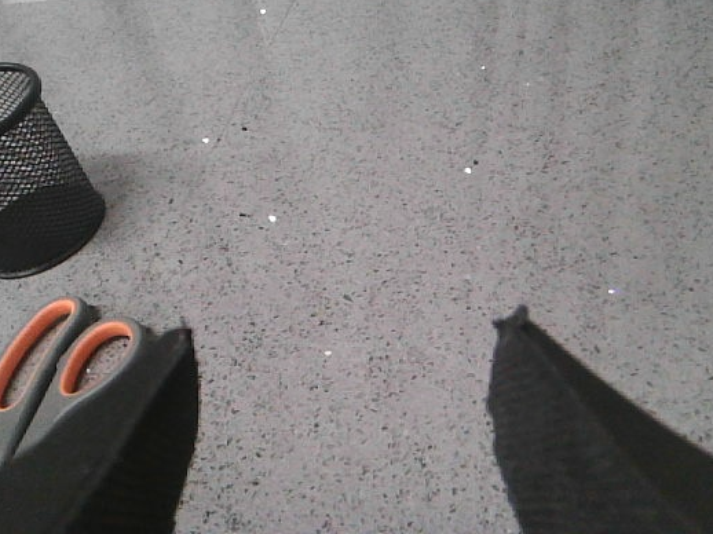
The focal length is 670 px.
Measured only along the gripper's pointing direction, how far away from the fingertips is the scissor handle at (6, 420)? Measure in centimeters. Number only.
16.3
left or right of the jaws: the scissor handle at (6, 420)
left
